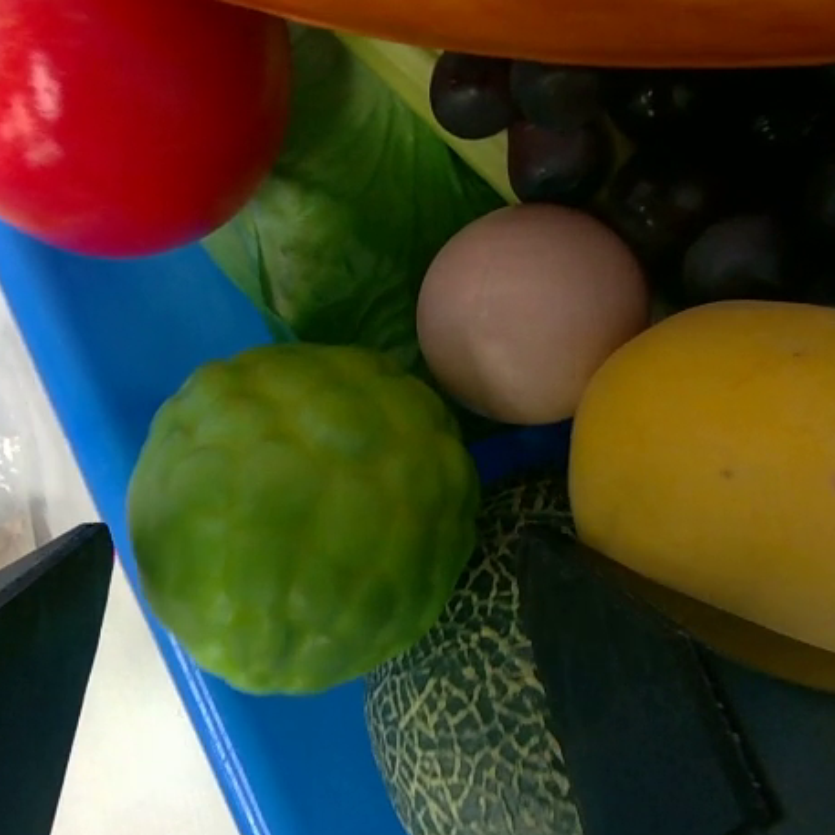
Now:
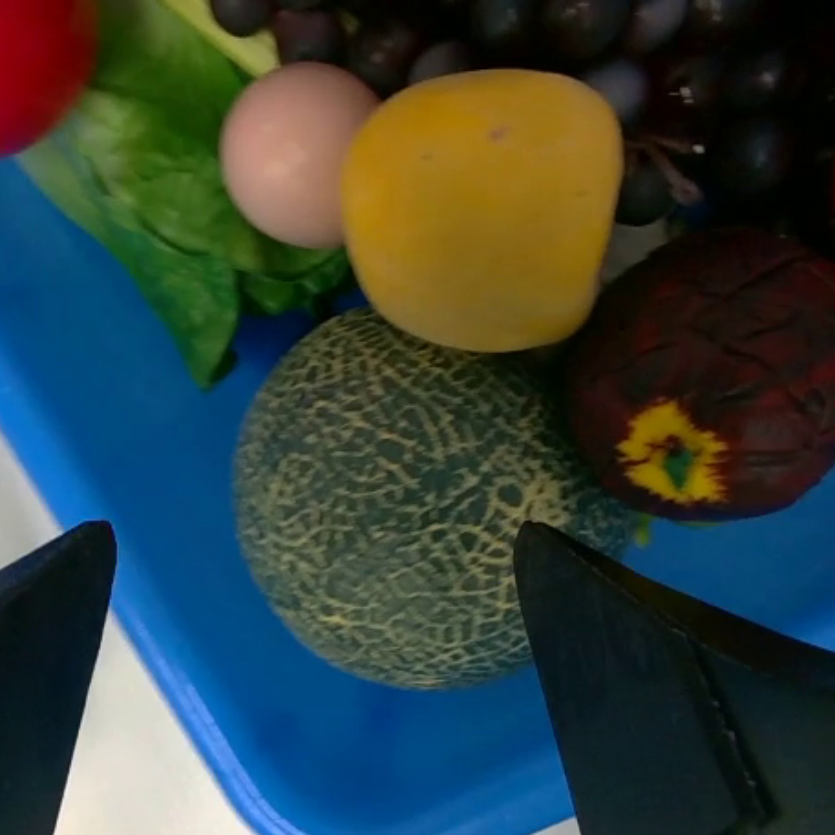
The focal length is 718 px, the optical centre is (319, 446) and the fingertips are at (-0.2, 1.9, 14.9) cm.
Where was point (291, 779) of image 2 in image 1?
out of view
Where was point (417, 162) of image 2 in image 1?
[710, 477]
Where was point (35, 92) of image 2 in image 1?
[203, 191]
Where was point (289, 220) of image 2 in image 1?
[492, 402]
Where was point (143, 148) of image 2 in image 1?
[321, 259]
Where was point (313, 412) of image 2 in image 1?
[476, 639]
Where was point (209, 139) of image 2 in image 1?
[404, 260]
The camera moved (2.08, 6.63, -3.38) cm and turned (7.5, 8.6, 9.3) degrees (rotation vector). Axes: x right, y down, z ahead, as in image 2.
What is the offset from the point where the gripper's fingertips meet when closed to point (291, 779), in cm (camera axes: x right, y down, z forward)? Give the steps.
In image 1: out of view, so can't triangulate
Depth ≈ 19.2 cm
Right of the camera = (x - centre x) * depth / focal length = (291 - 319) * 19.2 / 718 = -0.7 cm
Down from the camera = (y - centre y) * depth / focal length = (779 - 446) * 19.2 / 718 = 8.9 cm
Offset = (right, down, depth) - fingertips = (-0.7, 8.9, 19.2) - (-0.2, 1.9, 14.9) = (-0.5, 7.0, 4.3) cm
If I closed now, would that point be between the fingertips? no
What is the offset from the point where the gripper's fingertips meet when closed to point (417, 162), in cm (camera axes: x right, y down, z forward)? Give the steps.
In image 1: (710, 477)
Lens distortion: small
Without the rotation = (710, 477) rotated by (-7.5, -8.6, -9.3) degrees = (590, 515)
Shift in y = 515 - 162 = 353 px
Pixels from centre = 515 - 446 = 69 px
Depth = (focal length * move down - pixels from centre * move ahead) / shift = (718 * 6.63 - 69 * (-3.38)) / 353 = (4760.34 - (-233.22)) / 353 = 4993.56 / 353 = 14.1 cm
Right of the camera = (x - centre x) * depth / focal length = (417 - 319) * 14.1 / 718 = 1.9 cm
Down from the camera = (y - centre y) * depth / focal length = (162 - 446) * 14.1 / 718 = -5.6 cm
Offset = (right, down, depth) - fingertips = (1.9, -5.6, 14.1) - (-0.2, 1.9, 14.9) = (2.1, -7.5, -0.8) cm
If I closed now, would that point be between the fingertips? no
